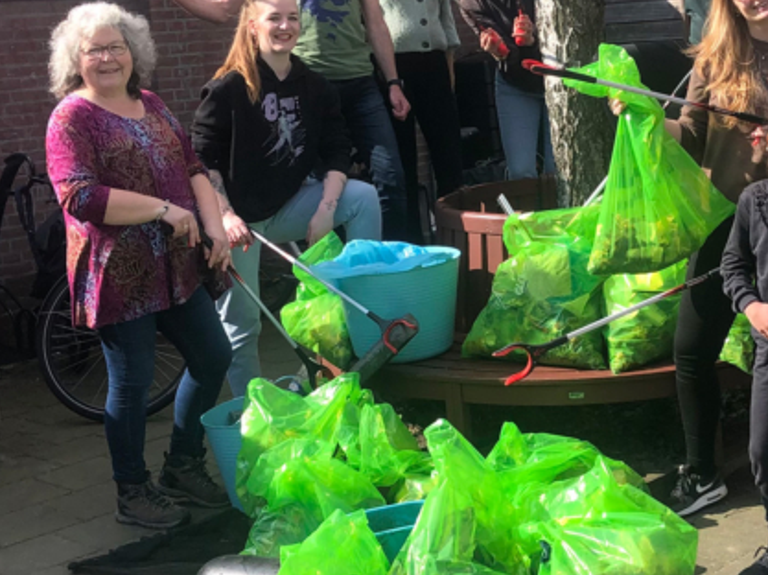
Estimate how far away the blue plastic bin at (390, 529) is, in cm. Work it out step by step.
Opposite edges: (389, 504), (389, 565)
True size ≈ 17.0 cm
Apparent size = 565 - 504 = 61 px
Focal length ≈ 1300 px
Depth = focal length · true size / apparent size = 1300 · 17.0 / 61 = 362.3 cm
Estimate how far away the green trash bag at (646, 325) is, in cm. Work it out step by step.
Opposite edges: (688, 259), (611, 371)
True size ≈ 46.0 cm
Apparent size = √((688 - 611)² + (371 - 259)²) = 136 px
Depth = focal length · true size / apparent size = 1300 · 46.0 / 136 = 439.7 cm
